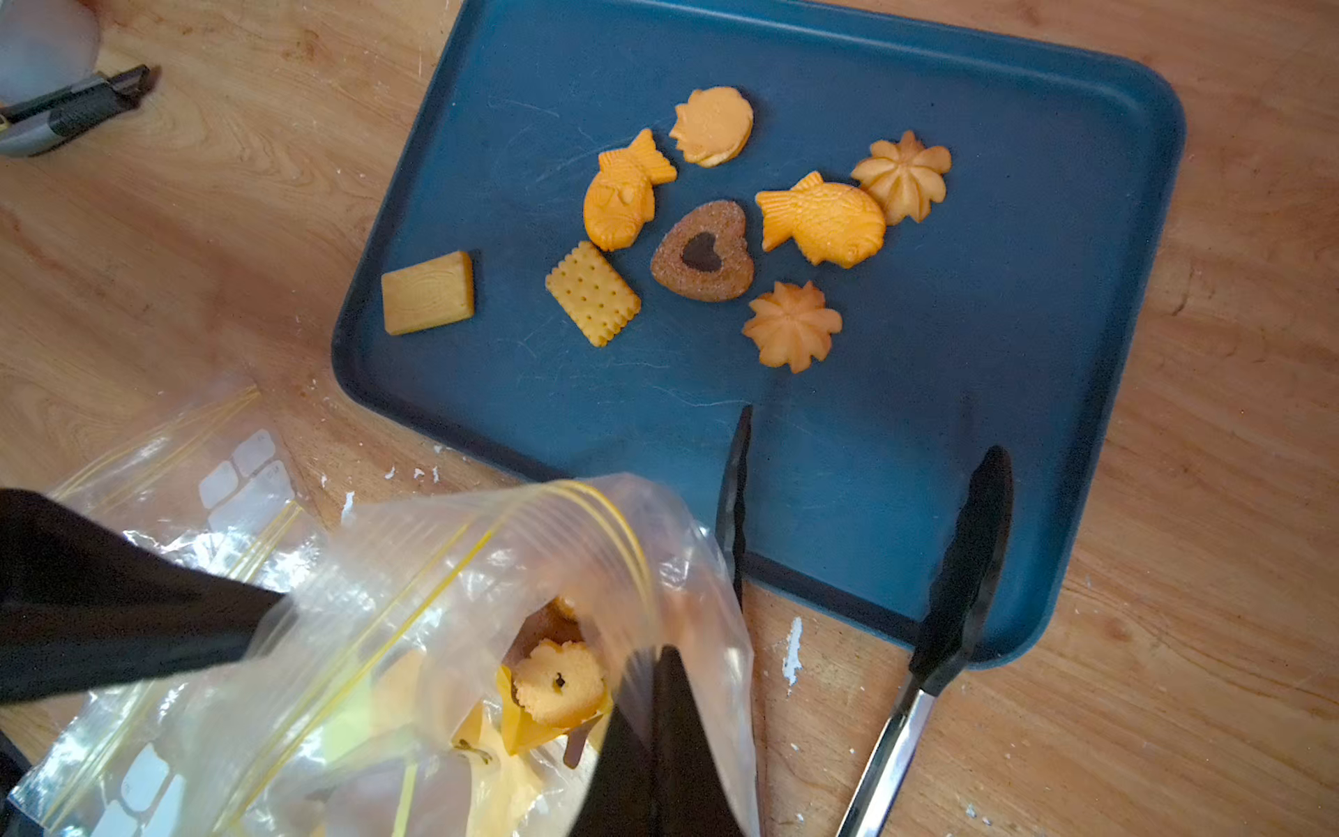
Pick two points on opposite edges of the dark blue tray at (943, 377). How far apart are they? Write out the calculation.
Real size ~ 39.0 cm
Opposite edges: (398, 164), (1119, 386)
Size in the image = sqrt((1119 - 398)**2 + (386 - 164)**2) = 754 px
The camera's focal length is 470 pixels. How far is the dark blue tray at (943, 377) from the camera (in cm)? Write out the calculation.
Distance from the camera = focal length * real size / size in the image = 470 * 39.0 / 754 = 24.3 cm
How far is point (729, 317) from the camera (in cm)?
24.3
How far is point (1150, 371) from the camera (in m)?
0.21
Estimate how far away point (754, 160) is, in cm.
25.1
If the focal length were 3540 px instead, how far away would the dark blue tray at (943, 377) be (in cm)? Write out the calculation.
Distance from the camera = focal length * real size / size in the image = 3540 * 39.0 / 754 = 183.1 cm
